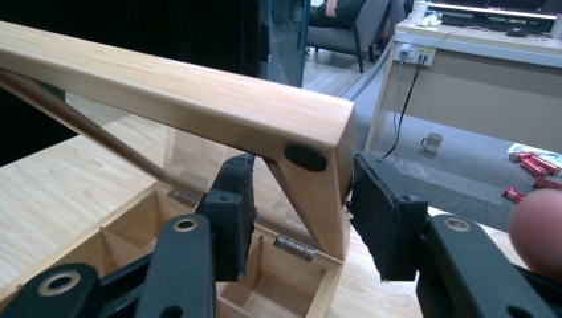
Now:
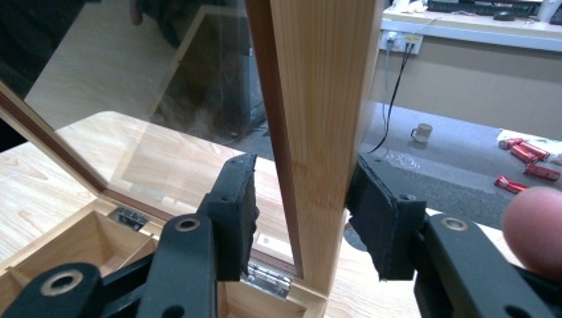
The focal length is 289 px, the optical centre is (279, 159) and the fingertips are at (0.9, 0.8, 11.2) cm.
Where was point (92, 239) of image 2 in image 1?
[151, 214]
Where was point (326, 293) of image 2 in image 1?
[342, 259]
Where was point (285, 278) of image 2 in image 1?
[309, 248]
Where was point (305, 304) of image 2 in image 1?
[326, 265]
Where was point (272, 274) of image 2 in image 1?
[299, 244]
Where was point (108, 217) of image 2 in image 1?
[167, 196]
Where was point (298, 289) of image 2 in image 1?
[320, 255]
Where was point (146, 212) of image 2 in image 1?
[196, 195]
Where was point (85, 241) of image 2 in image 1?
[146, 215]
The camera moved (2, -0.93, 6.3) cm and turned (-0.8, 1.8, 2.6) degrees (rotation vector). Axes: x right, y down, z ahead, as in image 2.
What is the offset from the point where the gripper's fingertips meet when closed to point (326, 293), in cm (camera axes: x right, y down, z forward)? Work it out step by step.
Match in image 1: (342, 259)
Lens distortion: small
Corrected for the turn = (342, 259) rotated by (0.8, -1.8, -2.6) degrees = (337, 251)
Disparity in y = 251 - 293 = -42 px
Pixels from centre = 251 - 159 = 92 px
Depth = (focal length * move down - pixels from centre * move ahead) / disparity = (289 * (-0.93) - 92 * 6.3) / (-42) = (-268.77 - 579.6) / (-42) = -848.37 / (-42) = 20.2 cm
Right of the camera = (x - centre x) * depth / focal length = (326 - 279) * 20.2 / 289 = 3.3 cm
Down from the camera = (y - centre y) * depth / focal length = (293 - 159) * 20.2 / 289 = 9.4 cm
From the fingertips = (right, down, depth) - fingertips = (3.3, 9.4, 20.2) - (0.9, 0.8, 11.2) = (2.4, 8.6, 9.0) cm
If I closed now, would that point be between the fingertips? no
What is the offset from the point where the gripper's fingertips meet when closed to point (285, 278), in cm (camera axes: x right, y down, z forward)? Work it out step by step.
Match in image 1: (309, 248)
Lens distortion: small
Corrected for the turn = (309, 248) rotated by (0.8, -1.8, -2.6) degrees = (304, 242)
Disparity in y = 242 - 278 = -36 px
Pixels from centre = 242 - 159 = 83 px
Depth = (focal length * move down - pixels from centre * move ahead) / disparity = (289 * (-0.93) - 83 * 6.3) / (-36) = (-268.77 - 522.9) / (-36) = -791.67 / (-36) = 22.0 cm
Right of the camera = (x - centre x) * depth / focal length = (285 - 279) * 22.0 / 289 = 0.5 cm
Down from the camera = (y - centre y) * depth / focal length = (278 - 159) * 22.0 / 289 = 9.1 cm
From the fingertips = (right, down, depth) - fingertips = (0.5, 9.1, 22.0) - (0.9, 0.8, 11.2) = (-0.4, 8.3, 10.8) cm
If I closed now, would that point be between the fingertips? no
